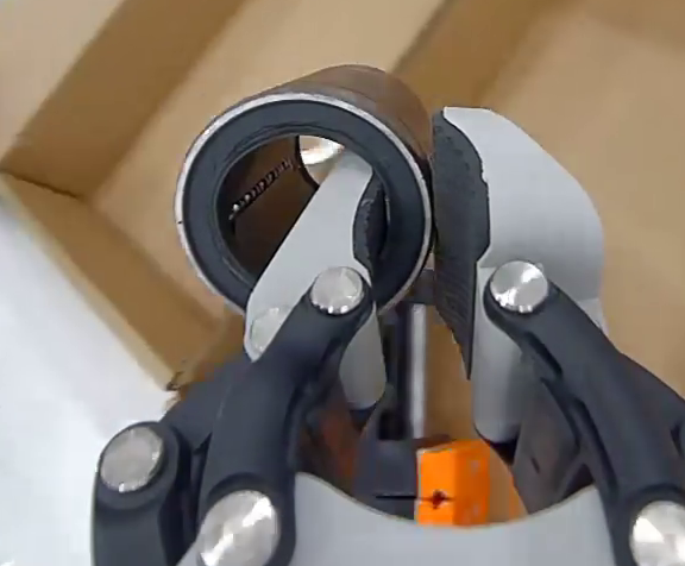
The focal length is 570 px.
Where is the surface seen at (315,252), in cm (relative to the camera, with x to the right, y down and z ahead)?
(-0.5, -0.5, 10.4)

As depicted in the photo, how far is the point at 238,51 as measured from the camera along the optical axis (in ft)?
1.29

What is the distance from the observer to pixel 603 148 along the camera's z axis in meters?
0.25

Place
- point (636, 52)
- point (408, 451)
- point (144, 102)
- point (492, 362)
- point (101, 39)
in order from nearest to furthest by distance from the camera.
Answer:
point (492, 362)
point (408, 451)
point (636, 52)
point (101, 39)
point (144, 102)

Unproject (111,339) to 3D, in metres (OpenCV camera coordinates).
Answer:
(-0.137, 0.031, 0.393)

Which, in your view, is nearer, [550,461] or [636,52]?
[550,461]

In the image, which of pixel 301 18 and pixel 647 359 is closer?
pixel 647 359

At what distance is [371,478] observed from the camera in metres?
0.22

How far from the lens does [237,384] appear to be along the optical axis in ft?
0.28

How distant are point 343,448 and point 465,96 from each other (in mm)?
225

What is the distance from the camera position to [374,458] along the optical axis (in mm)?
224

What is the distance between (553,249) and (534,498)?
3.8 cm

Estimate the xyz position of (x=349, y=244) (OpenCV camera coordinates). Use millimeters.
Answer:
(1, -7, 104)

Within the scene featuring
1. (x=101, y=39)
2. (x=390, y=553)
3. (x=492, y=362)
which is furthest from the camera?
(x=101, y=39)

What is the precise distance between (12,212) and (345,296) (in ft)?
1.10

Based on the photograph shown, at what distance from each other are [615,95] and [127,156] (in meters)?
0.33

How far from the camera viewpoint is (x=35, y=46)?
48.9 cm

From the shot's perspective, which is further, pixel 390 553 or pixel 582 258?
pixel 582 258

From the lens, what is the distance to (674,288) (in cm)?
22.8

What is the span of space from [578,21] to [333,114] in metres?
0.22

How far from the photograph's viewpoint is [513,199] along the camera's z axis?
0.10 meters

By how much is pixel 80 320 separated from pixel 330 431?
1.183 feet

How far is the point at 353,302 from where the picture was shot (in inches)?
3.56
